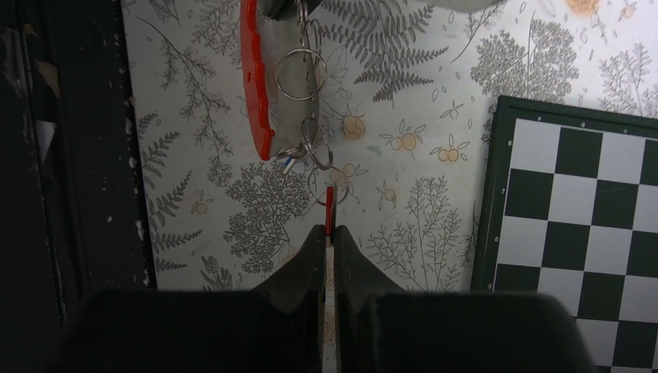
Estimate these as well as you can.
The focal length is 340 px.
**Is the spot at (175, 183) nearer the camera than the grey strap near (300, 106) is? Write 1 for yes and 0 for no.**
0

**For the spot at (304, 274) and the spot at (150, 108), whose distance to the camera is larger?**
The spot at (150, 108)

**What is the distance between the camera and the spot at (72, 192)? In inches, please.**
9.1 in

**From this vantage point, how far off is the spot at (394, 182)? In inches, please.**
10.1 in

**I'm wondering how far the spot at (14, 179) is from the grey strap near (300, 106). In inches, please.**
8.4 in

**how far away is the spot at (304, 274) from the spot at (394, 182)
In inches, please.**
7.0 in

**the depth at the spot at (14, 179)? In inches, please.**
8.8 in

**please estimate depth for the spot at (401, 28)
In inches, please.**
9.8 in

